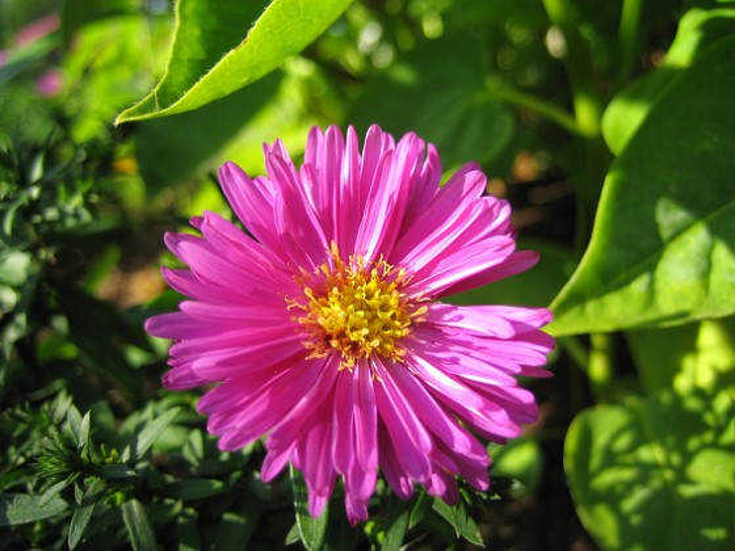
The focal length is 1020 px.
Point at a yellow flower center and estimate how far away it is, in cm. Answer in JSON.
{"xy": [356, 310], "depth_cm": 11.4}
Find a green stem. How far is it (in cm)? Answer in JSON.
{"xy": [533, 105], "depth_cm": 14.4}
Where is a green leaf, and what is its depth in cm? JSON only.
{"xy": [442, 108], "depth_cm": 14.5}
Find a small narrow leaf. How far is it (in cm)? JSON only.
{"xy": [194, 488], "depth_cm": 11.2}
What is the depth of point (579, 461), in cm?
13.5
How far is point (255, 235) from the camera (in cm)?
10.7
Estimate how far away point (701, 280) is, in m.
0.12
